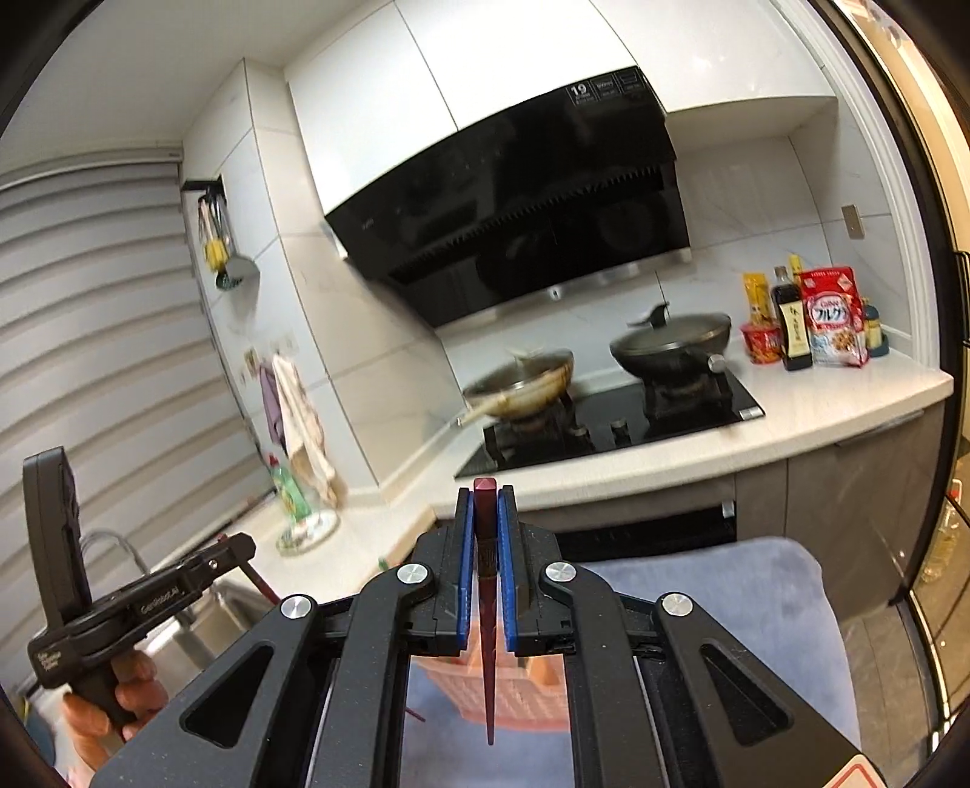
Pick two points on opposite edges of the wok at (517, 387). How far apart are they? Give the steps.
Real size ~ 28.0 cm
Edges: (464, 397), (570, 379)
Size in the image = sqrt((570 - 464)**2 + (397 - 379)**2) = 108 px
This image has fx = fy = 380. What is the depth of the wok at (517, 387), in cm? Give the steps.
Distance from the camera = focal length * real size / size in the image = 380 * 28.0 / 108 = 98.5 cm
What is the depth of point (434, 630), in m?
0.065
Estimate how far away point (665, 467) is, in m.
0.640
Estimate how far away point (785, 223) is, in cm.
80.5
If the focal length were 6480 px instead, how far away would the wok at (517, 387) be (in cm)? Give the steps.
Distance from the camera = focal length * real size / size in the image = 6480 * 28.0 / 108 = 1680.0 cm
